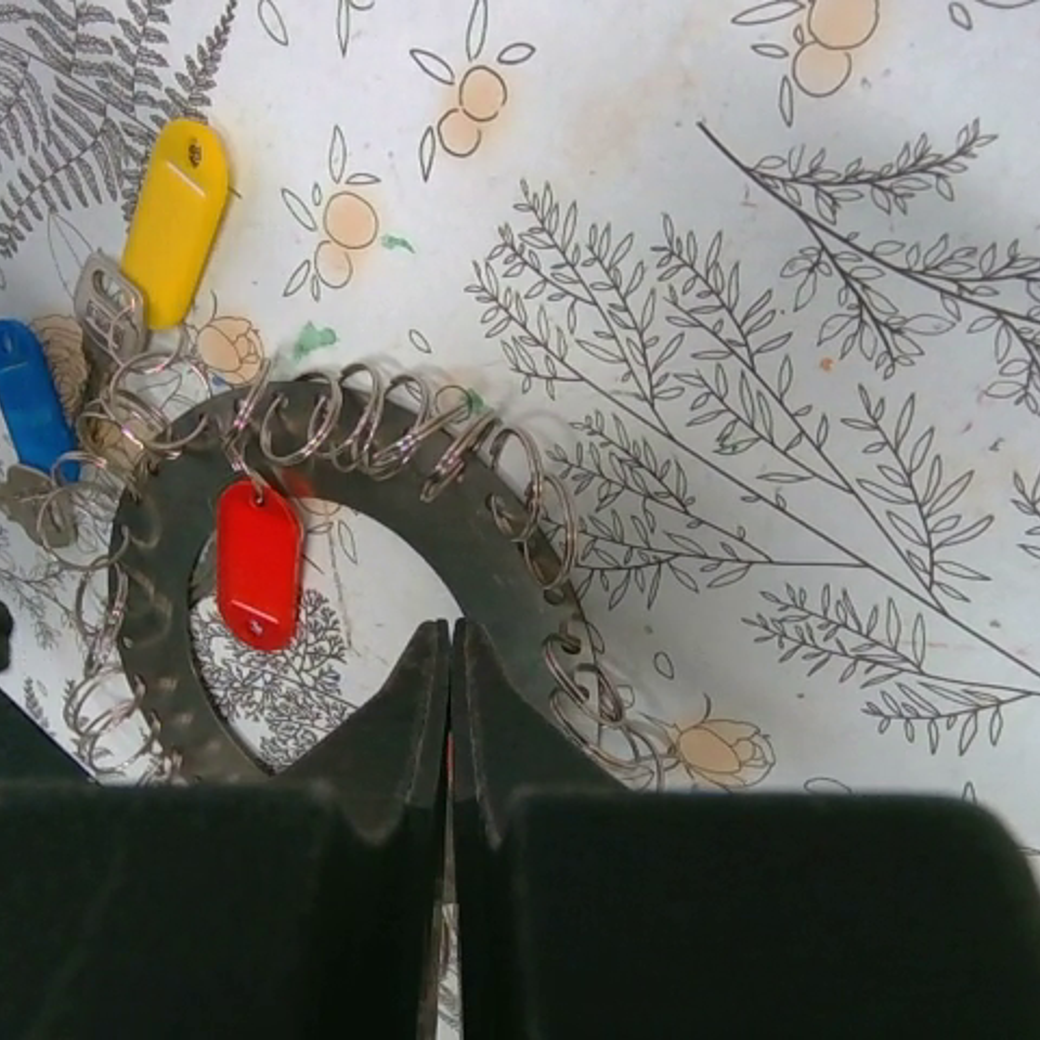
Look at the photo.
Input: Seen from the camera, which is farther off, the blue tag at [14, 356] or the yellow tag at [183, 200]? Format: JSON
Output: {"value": "blue tag"}
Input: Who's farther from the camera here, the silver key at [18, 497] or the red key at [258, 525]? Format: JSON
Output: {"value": "silver key"}
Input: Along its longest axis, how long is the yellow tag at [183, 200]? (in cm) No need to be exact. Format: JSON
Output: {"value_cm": 4}
